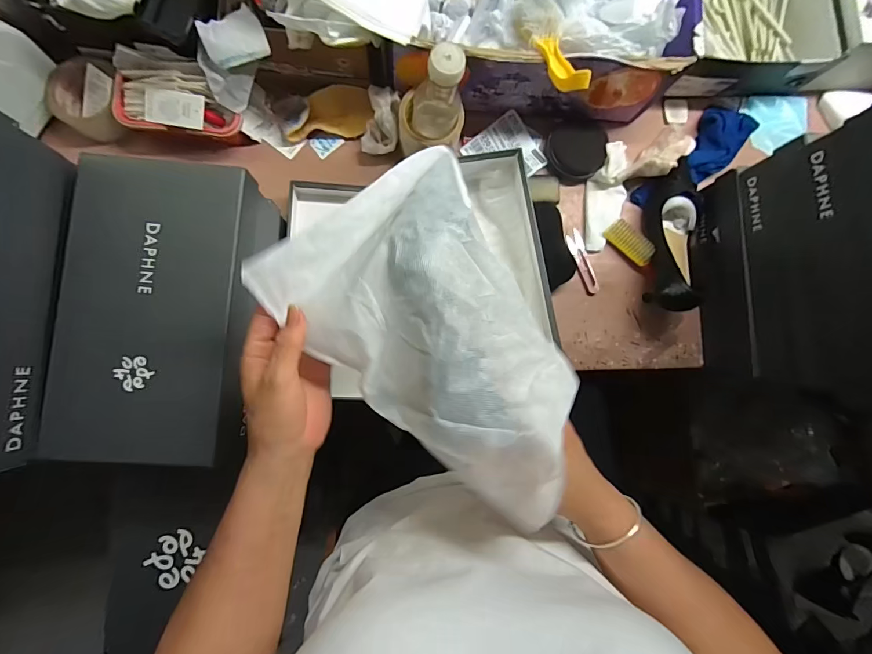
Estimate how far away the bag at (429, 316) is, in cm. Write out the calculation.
Edges: (253, 255), (555, 516)
True span ≈ 30.7 cm
Span in pixels = √((555 − 253)² + (516 − 255)²) = 399 px
Focal length ≈ 400 px
Distance = focal length × true span / span in pixels = 400 × 30.7 / 399 = 30.8 cm
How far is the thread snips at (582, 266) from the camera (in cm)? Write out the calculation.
Edges: (571, 233), (594, 294)
True span ≈ 10.3 cm
Span in pixels = √((594 − 571)² + (294 − 233)²) = 65 px
Distance = focal length × true span / span in pixels = 400 × 10.3 / 65 = 63.4 cm
